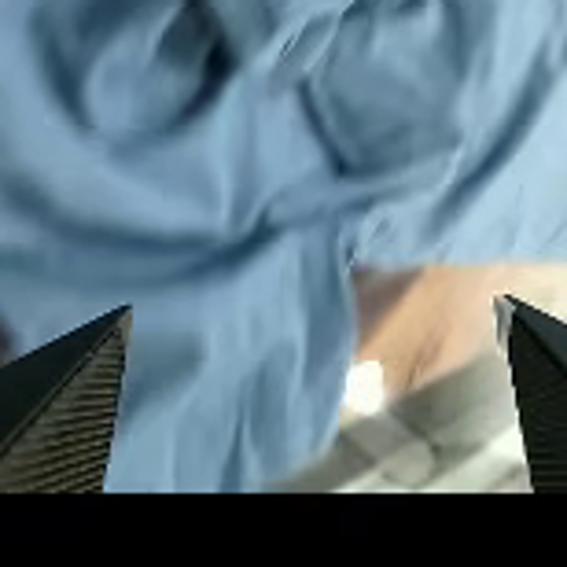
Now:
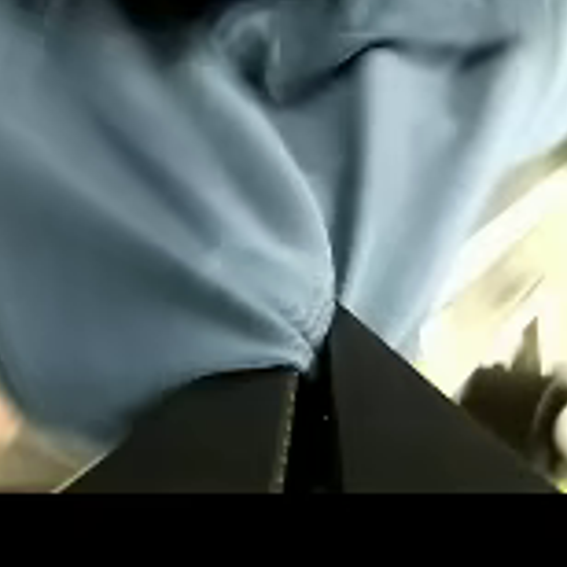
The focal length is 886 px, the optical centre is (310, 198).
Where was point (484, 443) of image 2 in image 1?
on the gripper
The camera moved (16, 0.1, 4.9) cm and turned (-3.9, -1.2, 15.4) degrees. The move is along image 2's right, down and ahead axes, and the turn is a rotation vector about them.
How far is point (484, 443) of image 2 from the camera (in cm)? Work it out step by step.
Match in image 1: it moves with the camera, so can't triangulate
Depth ≈ 12.9 cm
